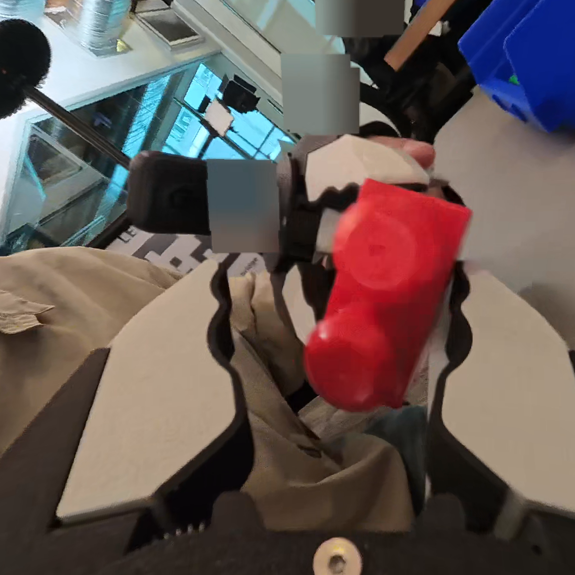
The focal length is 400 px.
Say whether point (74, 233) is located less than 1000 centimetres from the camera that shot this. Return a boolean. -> true
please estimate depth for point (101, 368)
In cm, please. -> approximately 8.9 centimetres
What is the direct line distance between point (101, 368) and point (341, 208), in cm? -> approximately 16.3 centimetres
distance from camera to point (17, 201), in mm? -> approximately 3638 millimetres
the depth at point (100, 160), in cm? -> approximately 449.7 centimetres
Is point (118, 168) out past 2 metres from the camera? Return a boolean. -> true
